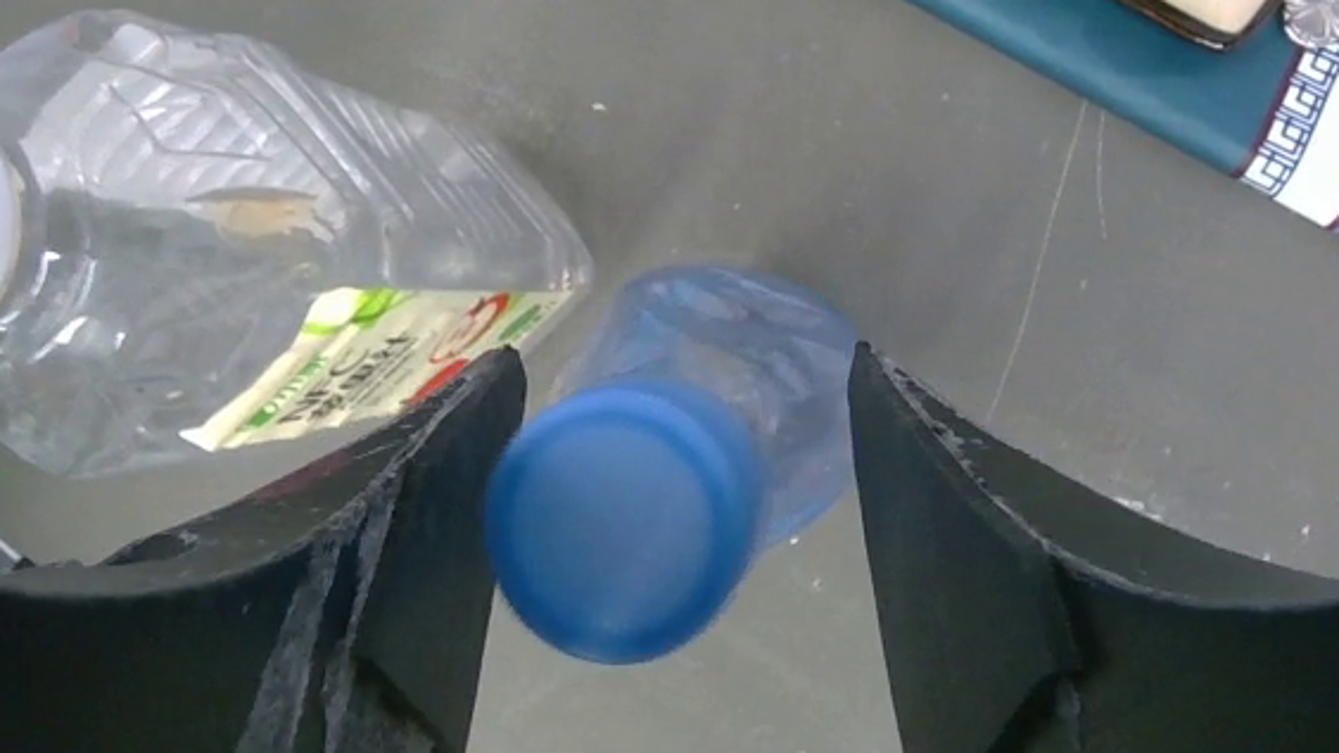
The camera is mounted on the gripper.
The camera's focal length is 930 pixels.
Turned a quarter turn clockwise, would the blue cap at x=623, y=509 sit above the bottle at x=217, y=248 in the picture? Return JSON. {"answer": "no"}
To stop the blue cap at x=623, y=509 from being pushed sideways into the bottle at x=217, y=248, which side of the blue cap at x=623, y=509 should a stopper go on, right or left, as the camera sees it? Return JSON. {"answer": "left"}
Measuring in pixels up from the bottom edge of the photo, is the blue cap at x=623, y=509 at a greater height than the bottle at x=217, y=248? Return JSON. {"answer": "no"}
